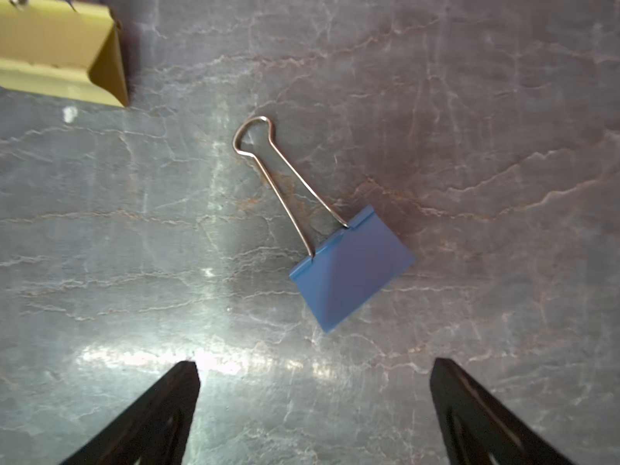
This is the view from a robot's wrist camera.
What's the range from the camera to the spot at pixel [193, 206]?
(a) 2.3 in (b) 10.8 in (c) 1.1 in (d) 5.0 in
(d) 5.0 in
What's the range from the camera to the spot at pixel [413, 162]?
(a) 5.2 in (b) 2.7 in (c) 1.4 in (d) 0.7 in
(a) 5.2 in
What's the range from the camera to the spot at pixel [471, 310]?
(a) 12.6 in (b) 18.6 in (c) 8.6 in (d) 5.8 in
(d) 5.8 in
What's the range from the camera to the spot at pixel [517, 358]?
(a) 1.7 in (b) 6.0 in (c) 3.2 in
(b) 6.0 in
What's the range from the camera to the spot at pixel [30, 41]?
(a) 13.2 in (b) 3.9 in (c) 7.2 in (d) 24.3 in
(b) 3.9 in
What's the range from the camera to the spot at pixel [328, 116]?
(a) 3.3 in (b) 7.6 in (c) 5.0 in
(c) 5.0 in
